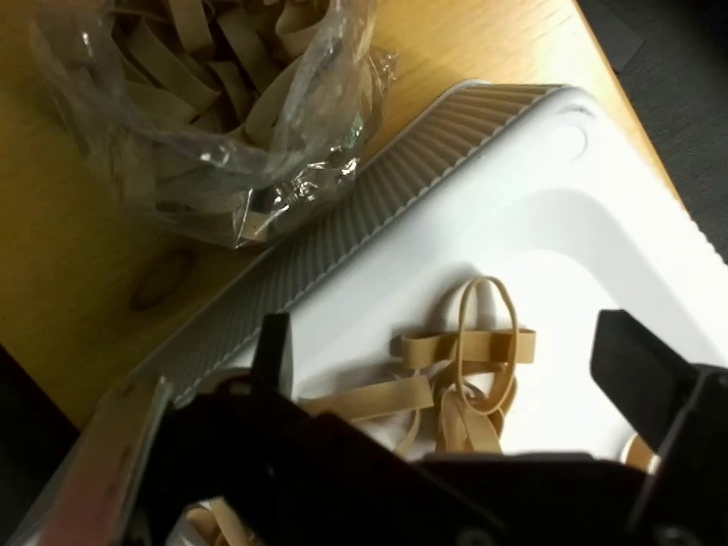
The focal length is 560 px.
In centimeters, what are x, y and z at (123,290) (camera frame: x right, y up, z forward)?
(-17.3, -1.2, 39.6)

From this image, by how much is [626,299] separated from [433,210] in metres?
0.092

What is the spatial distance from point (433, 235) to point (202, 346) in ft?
0.529

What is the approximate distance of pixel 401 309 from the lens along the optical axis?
23.5 cm

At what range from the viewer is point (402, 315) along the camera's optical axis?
236 mm

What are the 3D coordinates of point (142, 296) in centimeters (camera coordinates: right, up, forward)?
(-16.0, -1.7, 39.7)

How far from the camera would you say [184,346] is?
35.0 cm

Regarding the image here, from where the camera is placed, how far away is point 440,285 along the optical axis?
0.232m

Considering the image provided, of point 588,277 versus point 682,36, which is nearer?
point 588,277

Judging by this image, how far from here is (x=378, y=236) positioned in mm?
233

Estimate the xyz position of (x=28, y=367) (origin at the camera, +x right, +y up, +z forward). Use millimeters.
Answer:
(-251, -71, 409)

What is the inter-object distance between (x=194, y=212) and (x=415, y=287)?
103 millimetres

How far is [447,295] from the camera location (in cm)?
23.4

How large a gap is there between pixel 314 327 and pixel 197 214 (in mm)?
73

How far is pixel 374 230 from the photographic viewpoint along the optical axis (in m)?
0.239

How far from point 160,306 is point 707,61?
114.9 centimetres

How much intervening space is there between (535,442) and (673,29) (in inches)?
43.33

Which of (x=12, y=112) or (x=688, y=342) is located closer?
(x=688, y=342)

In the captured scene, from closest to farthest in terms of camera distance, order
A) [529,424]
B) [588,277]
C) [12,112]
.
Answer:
[588,277] → [529,424] → [12,112]

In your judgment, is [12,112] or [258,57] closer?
[258,57]

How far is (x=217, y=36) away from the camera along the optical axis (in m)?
0.256

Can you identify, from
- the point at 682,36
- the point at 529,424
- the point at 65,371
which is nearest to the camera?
the point at 529,424

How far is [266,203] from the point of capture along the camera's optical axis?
25.6cm
